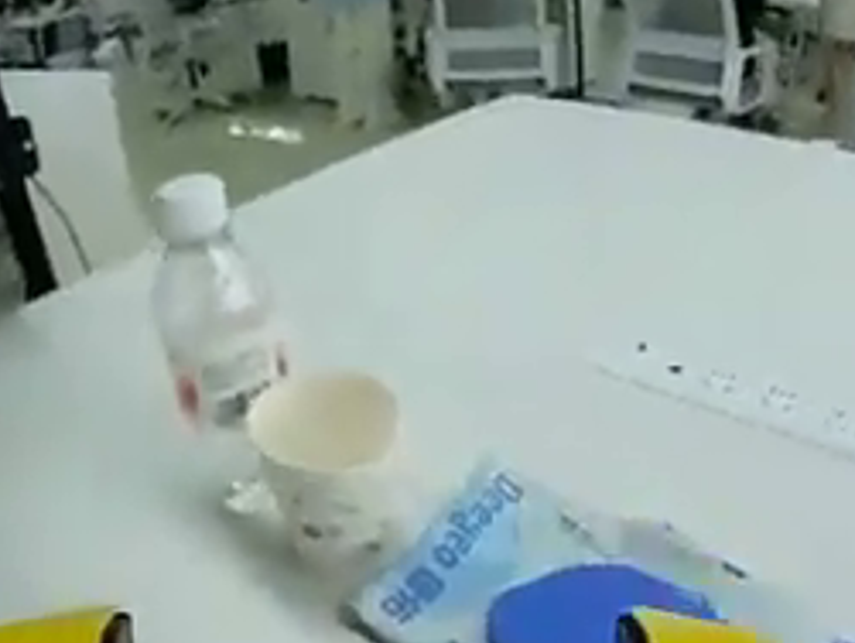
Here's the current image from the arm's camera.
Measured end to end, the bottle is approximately 11.5 centimetres.
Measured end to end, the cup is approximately 9.0 centimetres.
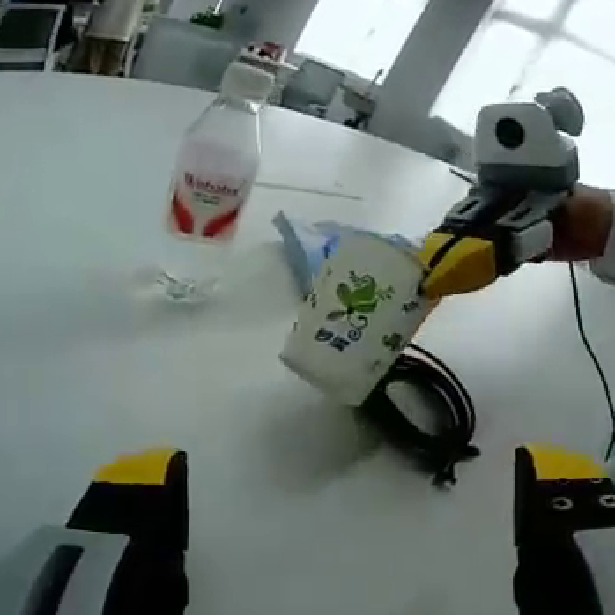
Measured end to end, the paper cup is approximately 9.0 centimetres.
